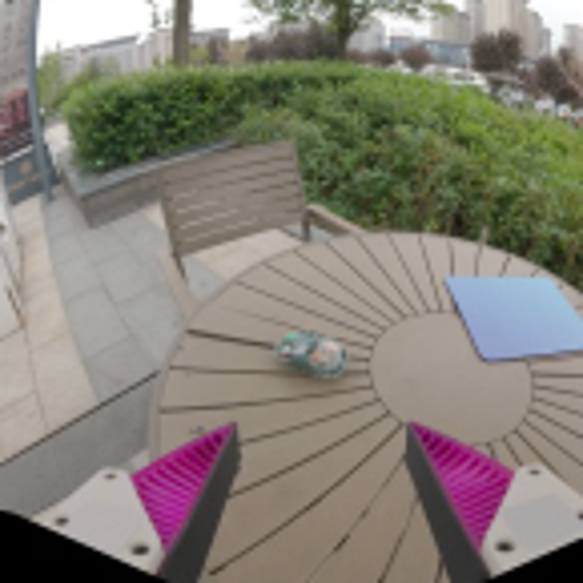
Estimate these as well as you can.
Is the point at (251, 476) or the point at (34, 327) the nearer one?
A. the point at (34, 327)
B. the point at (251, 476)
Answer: B. the point at (251, 476)
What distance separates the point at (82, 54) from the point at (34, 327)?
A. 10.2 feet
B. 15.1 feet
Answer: B. 15.1 feet
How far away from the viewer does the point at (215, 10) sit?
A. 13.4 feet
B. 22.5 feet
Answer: A. 13.4 feet
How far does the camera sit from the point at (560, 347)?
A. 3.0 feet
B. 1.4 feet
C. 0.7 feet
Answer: B. 1.4 feet
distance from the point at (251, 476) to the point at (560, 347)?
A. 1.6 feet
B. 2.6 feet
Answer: A. 1.6 feet
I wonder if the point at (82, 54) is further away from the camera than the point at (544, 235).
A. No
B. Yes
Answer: B. Yes
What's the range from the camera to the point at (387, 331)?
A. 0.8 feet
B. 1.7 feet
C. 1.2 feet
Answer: B. 1.7 feet
